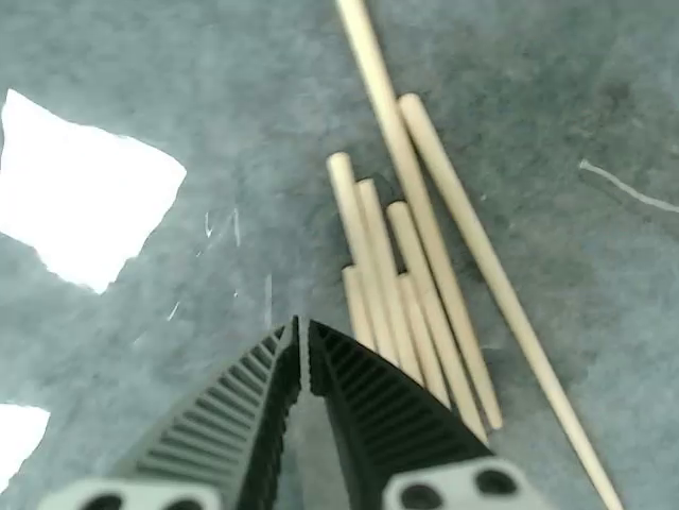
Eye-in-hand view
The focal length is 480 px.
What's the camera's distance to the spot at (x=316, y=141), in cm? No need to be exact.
around 13 cm
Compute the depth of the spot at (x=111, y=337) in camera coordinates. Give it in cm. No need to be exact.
around 15 cm
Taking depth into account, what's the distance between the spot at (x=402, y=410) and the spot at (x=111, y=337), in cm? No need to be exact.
around 10 cm
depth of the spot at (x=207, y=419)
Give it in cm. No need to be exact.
around 9 cm
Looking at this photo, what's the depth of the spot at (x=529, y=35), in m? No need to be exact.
around 0.13 m
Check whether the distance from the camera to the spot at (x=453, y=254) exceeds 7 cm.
yes
